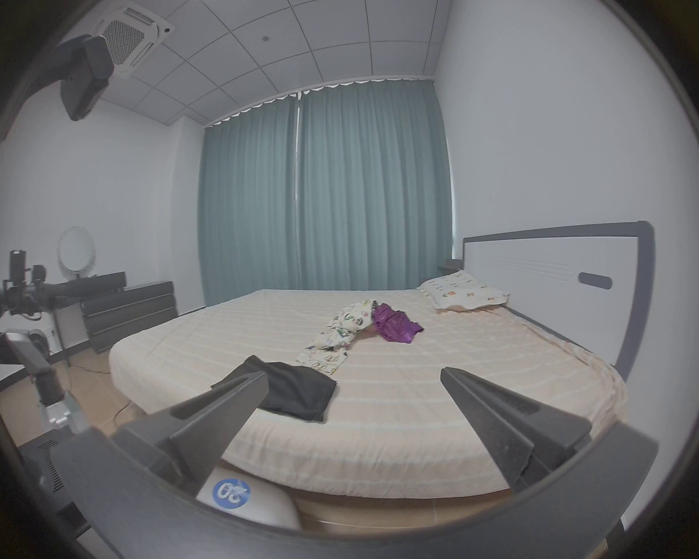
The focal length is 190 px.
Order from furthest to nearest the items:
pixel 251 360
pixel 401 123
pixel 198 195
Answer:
pixel 198 195 > pixel 401 123 > pixel 251 360

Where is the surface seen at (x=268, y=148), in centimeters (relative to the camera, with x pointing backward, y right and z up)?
(-192.0, -99.6, 161.4)

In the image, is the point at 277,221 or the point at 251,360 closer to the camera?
the point at 251,360

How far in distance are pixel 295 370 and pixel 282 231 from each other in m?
1.888

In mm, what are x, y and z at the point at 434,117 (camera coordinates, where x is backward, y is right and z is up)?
(-1587, 957, 1826)

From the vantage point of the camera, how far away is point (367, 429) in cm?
32.6

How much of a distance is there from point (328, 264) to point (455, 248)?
4.461ft

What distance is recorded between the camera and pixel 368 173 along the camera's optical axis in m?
1.824

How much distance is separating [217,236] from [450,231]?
9.454 ft

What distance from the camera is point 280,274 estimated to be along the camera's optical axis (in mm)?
2156

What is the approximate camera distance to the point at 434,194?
69.61 inches

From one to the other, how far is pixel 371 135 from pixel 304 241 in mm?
1395

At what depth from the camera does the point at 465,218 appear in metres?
1.483

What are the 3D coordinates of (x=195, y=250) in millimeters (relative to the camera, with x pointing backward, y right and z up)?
(-2217, -2193, 426)

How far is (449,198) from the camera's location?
1.747m

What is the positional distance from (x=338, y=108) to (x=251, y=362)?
2.577 metres

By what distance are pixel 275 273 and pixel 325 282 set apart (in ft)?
2.070

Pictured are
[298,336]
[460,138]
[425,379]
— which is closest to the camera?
[425,379]

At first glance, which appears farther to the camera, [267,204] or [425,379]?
[267,204]

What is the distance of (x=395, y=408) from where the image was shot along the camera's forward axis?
14.86 inches

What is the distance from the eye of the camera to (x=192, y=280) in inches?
86.30

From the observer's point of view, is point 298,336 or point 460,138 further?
point 460,138

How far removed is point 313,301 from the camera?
1.360m
